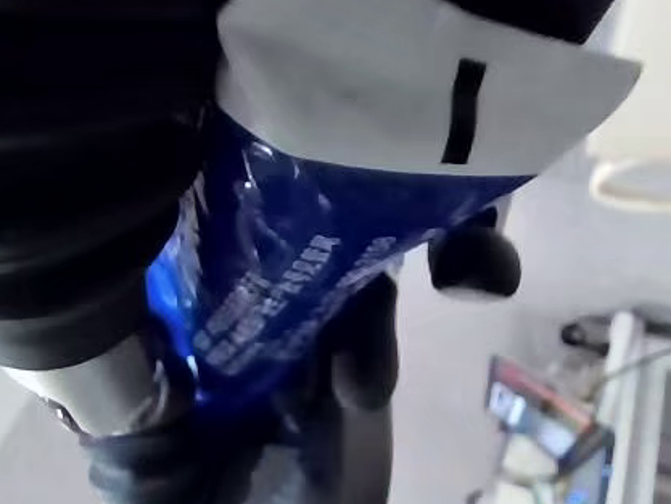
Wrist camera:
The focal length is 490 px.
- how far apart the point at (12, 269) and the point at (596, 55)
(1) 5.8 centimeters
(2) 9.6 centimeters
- 2
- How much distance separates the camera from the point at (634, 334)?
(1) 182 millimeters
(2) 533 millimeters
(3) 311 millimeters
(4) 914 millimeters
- 4
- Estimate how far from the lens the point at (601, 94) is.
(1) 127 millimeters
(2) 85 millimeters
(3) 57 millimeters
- 2
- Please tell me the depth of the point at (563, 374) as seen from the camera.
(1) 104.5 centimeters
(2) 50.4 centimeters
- 1
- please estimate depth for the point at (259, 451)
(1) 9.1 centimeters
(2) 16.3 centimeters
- 2
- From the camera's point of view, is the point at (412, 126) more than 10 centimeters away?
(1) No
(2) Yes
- 1
